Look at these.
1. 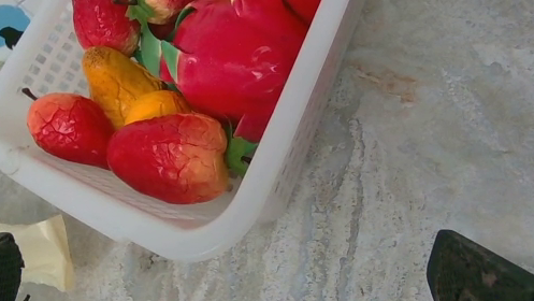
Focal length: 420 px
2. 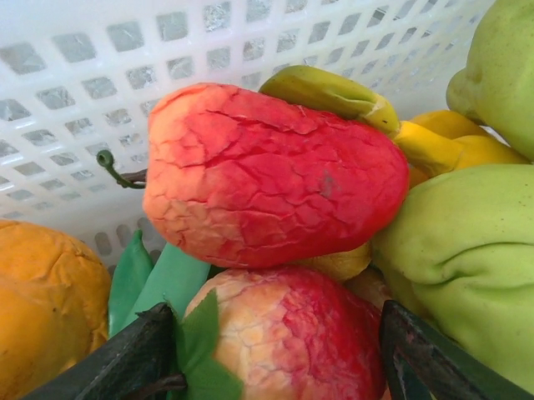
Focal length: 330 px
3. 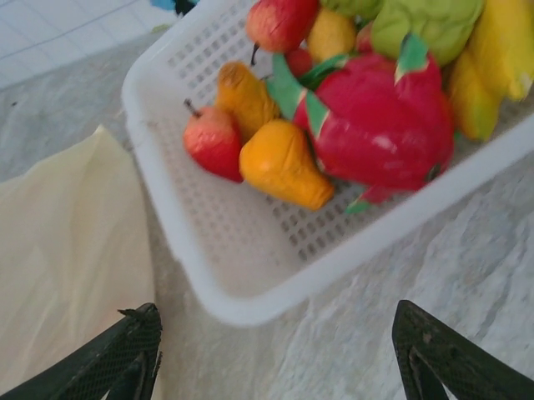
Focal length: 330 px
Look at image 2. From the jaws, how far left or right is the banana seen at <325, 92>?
0.013 m right
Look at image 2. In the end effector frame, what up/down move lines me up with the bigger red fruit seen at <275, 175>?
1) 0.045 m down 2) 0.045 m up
2
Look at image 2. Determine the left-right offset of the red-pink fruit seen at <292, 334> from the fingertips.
0.003 m right
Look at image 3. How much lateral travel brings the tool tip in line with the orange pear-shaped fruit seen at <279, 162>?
0.003 m right
